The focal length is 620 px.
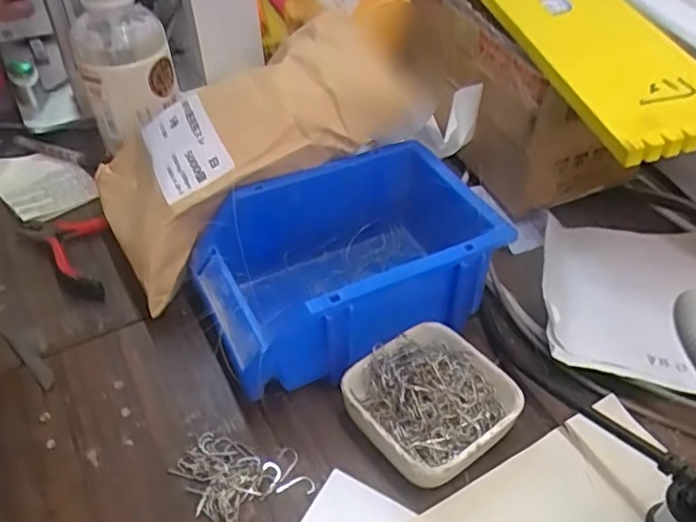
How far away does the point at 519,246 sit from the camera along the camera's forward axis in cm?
48.3

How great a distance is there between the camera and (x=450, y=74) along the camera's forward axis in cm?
64.8

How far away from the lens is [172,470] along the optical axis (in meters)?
0.35

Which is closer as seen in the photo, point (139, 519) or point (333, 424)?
point (139, 519)

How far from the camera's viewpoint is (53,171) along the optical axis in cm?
57.0

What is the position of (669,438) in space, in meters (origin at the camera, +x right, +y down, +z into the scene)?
(0.190, 0.105, 0.368)

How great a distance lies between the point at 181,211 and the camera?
40.5 centimetres

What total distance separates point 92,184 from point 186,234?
0.18m

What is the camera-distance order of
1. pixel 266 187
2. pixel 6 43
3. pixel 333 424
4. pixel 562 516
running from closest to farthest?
pixel 562 516 → pixel 333 424 → pixel 266 187 → pixel 6 43

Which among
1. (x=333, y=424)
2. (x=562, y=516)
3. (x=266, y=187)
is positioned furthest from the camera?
(x=266, y=187)

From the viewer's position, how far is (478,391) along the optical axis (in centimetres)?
35.4

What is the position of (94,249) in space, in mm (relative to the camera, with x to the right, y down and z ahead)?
(-199, -9, 489)

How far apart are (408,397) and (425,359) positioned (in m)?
0.03

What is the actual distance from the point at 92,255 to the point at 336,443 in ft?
0.82

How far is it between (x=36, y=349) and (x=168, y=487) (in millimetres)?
145

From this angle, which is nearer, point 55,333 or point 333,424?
point 333,424

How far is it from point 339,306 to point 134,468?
0.488 feet

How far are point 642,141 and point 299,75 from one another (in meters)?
0.23

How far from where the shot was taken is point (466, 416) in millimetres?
340

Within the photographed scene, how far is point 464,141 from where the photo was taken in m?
0.50

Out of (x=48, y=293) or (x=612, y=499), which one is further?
(x=48, y=293)

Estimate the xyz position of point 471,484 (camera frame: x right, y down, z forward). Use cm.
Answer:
(6.7, 12.1, 33.8)

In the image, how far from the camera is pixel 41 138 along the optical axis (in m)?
0.59
